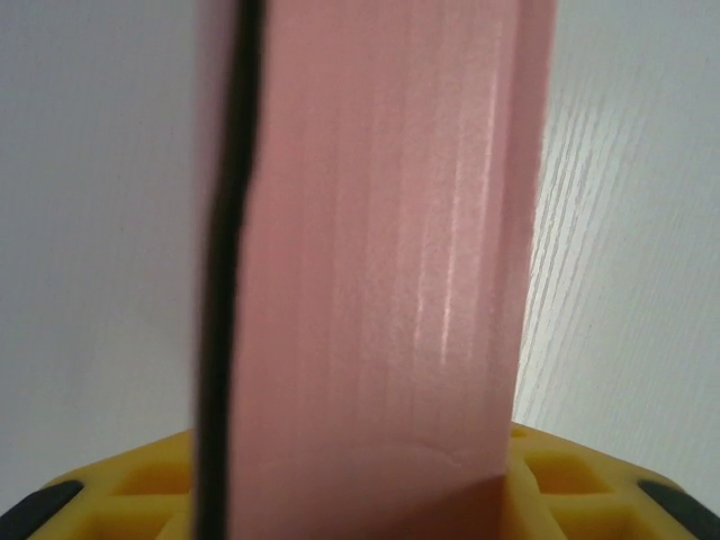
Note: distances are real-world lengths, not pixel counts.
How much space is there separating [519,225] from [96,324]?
0.478 ft

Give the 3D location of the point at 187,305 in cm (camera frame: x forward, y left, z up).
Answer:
(15.4, 5.9, -1.2)

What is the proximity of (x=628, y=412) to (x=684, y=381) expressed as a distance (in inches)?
1.01

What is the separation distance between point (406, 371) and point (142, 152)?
128 millimetres

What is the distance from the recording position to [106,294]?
0.150 m

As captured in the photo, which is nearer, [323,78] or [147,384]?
[323,78]

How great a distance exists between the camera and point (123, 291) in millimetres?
151

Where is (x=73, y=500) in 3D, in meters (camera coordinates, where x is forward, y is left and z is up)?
(0.058, 0.038, -0.031)

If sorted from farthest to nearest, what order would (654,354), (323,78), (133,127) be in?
(654,354) > (133,127) > (323,78)

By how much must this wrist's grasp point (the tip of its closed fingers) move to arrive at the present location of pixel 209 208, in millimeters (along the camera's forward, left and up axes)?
(58, 52, 56)

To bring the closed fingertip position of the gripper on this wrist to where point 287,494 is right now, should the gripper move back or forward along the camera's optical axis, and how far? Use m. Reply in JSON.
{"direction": "back", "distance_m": 0.032}

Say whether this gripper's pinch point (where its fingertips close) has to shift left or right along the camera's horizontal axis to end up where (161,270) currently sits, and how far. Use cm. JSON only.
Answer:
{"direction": "left", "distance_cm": 6.9}

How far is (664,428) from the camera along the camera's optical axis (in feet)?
0.568

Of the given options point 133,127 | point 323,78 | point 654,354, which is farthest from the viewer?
point 654,354

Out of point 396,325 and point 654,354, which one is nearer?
point 396,325

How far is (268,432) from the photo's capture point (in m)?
0.060

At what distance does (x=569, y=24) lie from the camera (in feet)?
0.487

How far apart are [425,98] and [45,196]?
0.141 meters

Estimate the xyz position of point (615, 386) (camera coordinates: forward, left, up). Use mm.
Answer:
(170, -101, -45)

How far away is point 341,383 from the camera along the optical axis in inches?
2.39

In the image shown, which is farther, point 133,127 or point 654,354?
point 654,354

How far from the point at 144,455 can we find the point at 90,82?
127 millimetres

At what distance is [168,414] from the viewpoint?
15.8 cm

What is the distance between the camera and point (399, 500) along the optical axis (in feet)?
0.206

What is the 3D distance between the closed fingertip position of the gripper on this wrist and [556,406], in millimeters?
106

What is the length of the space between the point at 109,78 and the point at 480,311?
144 mm

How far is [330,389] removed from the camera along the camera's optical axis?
0.061 m
